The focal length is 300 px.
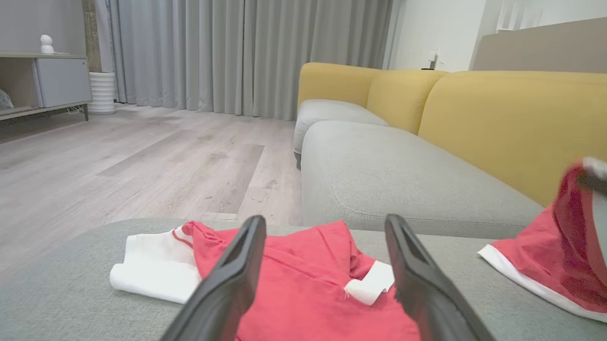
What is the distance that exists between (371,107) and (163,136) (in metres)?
1.638

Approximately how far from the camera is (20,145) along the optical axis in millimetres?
1798

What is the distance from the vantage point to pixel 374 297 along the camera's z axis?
221 mm

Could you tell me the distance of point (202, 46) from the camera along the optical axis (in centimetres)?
339.0

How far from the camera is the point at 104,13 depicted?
3.209 metres

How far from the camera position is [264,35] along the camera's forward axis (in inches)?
133.58

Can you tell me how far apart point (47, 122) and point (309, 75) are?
83.27 inches

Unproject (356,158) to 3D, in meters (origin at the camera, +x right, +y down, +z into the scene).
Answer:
(0.151, -0.034, 0.850)

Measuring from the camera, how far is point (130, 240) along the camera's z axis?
1.054ft

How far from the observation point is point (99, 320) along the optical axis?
23.6 cm

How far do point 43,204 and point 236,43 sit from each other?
2.684 m

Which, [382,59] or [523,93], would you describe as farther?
[382,59]

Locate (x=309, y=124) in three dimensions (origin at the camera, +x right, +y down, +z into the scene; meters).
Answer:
(0.039, -0.257, 1.734)

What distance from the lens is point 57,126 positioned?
2.288 meters

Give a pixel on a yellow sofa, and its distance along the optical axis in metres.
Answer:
(545, 110), 0.784 metres

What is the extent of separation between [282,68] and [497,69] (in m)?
2.416

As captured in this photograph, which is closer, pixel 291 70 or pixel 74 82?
pixel 74 82

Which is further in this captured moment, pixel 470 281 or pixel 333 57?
pixel 333 57
